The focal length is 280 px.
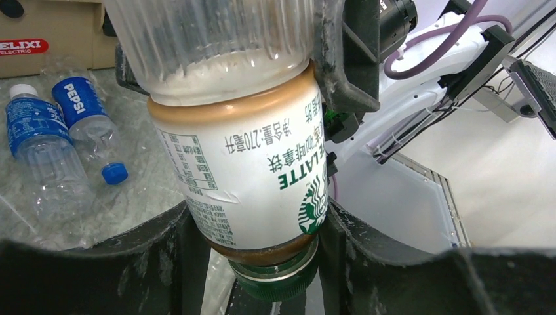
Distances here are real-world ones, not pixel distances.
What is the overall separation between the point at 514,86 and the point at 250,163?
0.763 m

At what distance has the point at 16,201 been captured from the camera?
1.140 ft

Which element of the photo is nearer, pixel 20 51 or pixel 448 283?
pixel 448 283

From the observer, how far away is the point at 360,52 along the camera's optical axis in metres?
0.123

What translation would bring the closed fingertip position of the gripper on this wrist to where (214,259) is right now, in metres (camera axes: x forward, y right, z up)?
(0.266, -0.086, -0.130)

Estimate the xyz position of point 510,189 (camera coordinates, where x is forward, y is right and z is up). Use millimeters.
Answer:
(872, 727, -96)

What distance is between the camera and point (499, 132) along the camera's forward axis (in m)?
0.752

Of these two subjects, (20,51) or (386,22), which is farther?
(20,51)

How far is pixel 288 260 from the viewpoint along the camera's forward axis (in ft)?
0.337

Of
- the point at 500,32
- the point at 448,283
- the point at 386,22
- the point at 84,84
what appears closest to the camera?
the point at 448,283

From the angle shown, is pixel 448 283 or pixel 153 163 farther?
pixel 153 163

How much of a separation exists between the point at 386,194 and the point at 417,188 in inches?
5.89

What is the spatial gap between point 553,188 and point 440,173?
0.311 m

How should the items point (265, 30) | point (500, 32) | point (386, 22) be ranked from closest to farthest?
point (265, 30), point (386, 22), point (500, 32)

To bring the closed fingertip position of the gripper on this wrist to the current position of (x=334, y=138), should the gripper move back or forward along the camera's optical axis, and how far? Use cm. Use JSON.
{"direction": "forward", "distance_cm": 15.3}

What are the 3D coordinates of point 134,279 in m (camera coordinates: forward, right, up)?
(0.063, -0.032, -0.027)

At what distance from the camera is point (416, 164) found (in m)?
0.860

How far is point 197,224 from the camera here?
0.101 metres

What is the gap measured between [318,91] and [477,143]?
89.9 centimetres

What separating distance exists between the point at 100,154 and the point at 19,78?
0.620 ft

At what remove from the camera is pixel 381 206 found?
2.185 ft

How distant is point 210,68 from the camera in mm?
63

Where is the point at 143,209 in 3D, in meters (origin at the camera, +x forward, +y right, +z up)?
(0.412, -0.196, -0.074)

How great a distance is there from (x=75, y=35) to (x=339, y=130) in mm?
440

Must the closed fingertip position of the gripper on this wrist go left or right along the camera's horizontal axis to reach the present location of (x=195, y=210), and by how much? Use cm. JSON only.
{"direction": "left", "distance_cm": 2.0}

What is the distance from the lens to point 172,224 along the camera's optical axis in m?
0.092

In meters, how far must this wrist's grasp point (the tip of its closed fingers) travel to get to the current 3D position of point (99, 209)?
0.339
